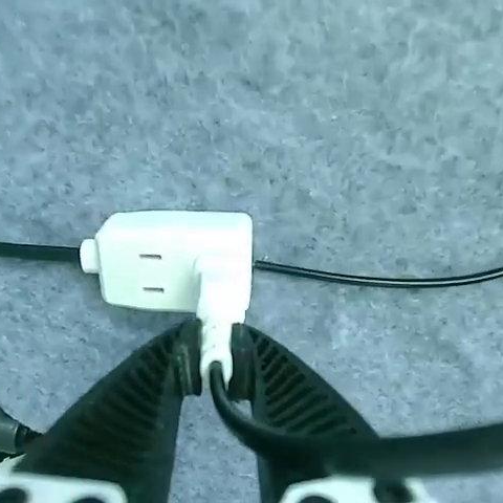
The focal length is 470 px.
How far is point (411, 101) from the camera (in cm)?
14.7
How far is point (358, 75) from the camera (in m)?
0.144
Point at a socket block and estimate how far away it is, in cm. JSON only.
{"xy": [165, 257], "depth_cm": 14.4}
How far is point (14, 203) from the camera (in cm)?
16.1
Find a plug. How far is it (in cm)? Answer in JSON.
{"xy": [220, 299], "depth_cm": 13.2}
